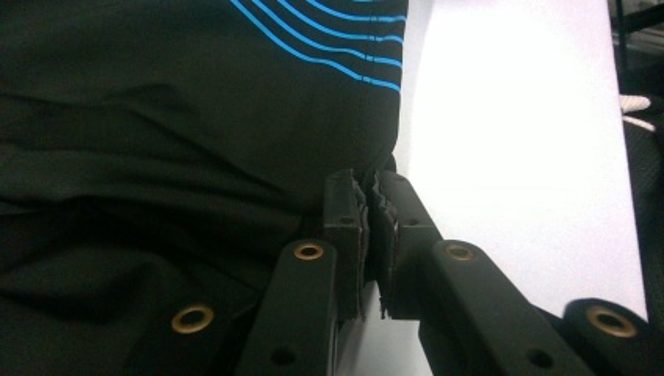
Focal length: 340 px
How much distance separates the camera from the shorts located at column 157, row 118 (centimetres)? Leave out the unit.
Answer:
13.7
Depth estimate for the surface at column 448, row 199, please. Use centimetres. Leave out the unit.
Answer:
12.4
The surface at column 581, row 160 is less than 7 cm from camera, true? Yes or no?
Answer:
no
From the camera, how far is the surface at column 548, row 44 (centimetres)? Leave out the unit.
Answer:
15.6
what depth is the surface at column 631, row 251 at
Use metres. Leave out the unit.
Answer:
0.119
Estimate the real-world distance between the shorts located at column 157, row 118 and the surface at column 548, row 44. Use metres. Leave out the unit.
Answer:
0.177
